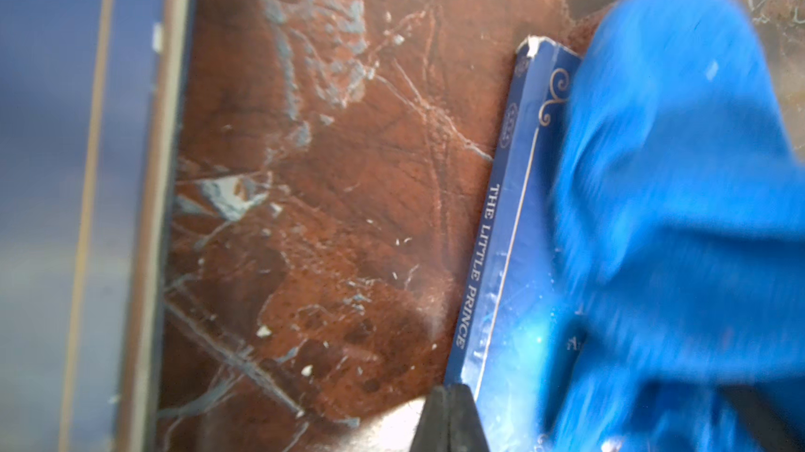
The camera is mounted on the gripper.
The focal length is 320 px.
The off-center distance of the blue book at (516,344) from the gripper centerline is 2.2 cm right.
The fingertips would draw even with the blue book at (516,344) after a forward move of 1.6 cm.
